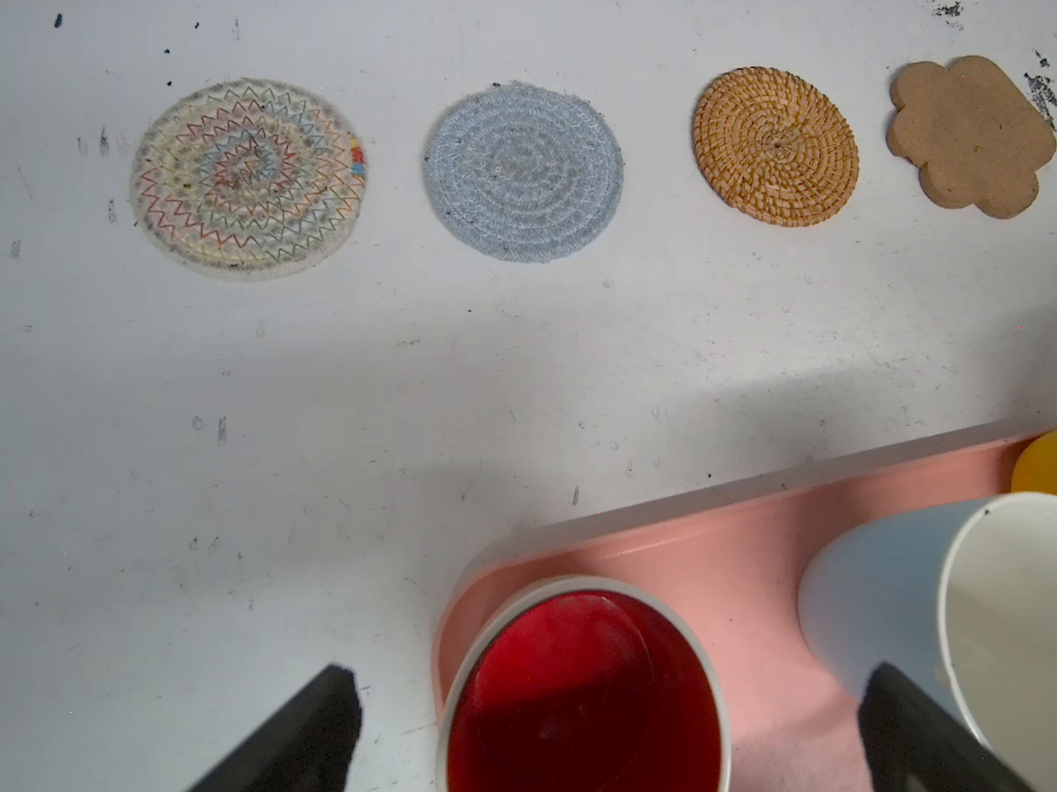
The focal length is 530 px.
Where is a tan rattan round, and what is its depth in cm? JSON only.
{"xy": [773, 137], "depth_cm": 32.4}
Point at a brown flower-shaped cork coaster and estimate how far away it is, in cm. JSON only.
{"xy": [970, 131], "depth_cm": 35.2}
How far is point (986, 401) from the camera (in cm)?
30.3
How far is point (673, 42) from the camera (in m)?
0.34
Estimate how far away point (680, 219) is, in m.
0.30
